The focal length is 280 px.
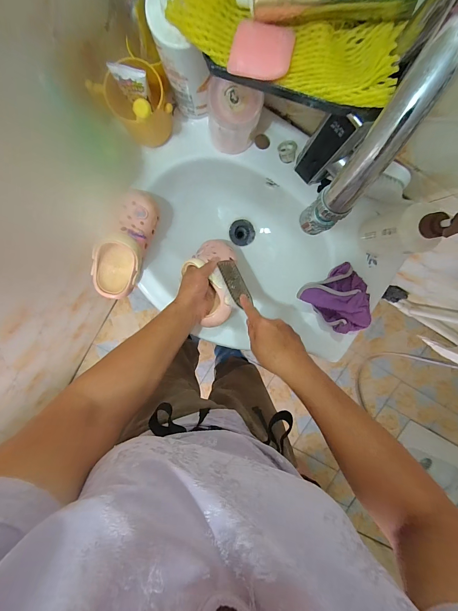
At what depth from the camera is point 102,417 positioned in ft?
1.051

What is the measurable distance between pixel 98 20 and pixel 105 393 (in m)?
0.488

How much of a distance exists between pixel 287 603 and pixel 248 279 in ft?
1.812

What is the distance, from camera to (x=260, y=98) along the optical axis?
0.403 m

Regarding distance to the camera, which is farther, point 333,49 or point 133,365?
point 133,365

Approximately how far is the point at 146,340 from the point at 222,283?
18.6cm

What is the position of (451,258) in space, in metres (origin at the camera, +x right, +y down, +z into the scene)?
(0.518, -0.110, 0.659)

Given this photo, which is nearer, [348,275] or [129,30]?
[129,30]

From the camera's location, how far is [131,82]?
1.280 ft

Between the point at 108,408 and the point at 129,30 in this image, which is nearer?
the point at 108,408

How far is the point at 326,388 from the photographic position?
36.5 centimetres

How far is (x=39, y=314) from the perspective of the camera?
647mm

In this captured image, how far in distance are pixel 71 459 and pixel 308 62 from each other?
0.430 metres

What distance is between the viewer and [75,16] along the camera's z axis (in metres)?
0.344

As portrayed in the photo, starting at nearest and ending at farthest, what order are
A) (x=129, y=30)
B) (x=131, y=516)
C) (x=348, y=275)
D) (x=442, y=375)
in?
(x=131, y=516), (x=129, y=30), (x=348, y=275), (x=442, y=375)

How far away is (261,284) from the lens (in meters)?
0.648

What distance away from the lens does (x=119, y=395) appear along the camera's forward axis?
0.347 metres

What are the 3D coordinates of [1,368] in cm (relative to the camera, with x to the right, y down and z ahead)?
(-51.4, 14.3, 63.8)

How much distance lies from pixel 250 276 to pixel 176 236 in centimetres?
18.8

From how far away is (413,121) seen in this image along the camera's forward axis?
0.474ft

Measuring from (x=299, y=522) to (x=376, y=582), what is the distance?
2.16 inches

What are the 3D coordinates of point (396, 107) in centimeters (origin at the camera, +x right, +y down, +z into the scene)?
(8.5, -10.0, 14.3)

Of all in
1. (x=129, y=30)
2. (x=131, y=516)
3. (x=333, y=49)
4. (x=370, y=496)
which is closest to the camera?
(x=131, y=516)
